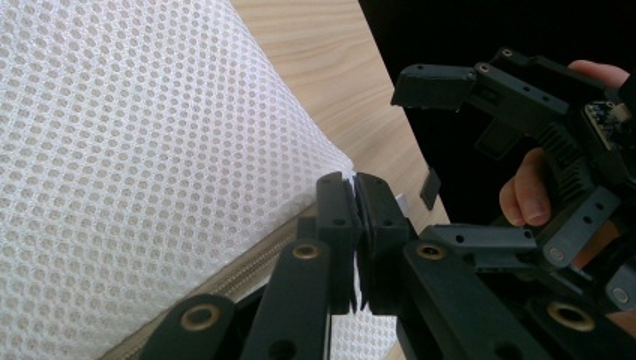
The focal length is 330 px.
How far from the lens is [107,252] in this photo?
0.09 m

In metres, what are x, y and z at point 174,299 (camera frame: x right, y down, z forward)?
(-0.040, 0.034, 0.091)

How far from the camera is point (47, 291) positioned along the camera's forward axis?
0.08 metres

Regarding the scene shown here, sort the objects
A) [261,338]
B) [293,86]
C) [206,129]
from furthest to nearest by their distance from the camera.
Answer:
1. [293,86]
2. [206,129]
3. [261,338]

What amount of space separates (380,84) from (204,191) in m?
0.23

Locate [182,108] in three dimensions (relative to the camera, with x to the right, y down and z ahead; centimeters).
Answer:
(-4.3, -2.2, 10.3)

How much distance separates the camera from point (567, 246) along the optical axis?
119mm

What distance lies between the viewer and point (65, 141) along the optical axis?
8.7 cm

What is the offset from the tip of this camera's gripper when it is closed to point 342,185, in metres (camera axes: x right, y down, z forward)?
(-0.003, -0.005, -0.016)

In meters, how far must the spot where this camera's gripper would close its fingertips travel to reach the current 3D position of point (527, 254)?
0.08

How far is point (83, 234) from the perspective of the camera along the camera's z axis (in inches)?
3.34

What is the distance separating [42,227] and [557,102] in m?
0.21

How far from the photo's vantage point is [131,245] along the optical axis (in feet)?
0.29

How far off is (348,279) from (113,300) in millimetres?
62

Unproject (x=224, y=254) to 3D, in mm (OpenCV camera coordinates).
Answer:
(-27, 22, 96)

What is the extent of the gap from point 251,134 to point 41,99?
5.7 cm

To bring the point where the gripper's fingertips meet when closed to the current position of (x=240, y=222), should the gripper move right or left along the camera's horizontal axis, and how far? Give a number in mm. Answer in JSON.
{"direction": "left", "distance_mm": 34}

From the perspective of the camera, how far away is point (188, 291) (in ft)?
0.30

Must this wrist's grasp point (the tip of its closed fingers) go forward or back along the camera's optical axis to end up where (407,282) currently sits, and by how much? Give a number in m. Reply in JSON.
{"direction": "back", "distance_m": 0.048}

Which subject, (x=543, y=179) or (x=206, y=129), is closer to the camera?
(x=206, y=129)

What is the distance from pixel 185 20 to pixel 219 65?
0.061ft

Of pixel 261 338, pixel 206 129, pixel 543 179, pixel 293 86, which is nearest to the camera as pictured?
pixel 261 338

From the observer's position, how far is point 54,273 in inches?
3.19

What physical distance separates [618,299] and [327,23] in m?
0.24

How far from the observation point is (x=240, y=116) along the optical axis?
0.11 m

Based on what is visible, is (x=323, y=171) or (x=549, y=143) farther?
(x=549, y=143)

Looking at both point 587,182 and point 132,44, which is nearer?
point 132,44
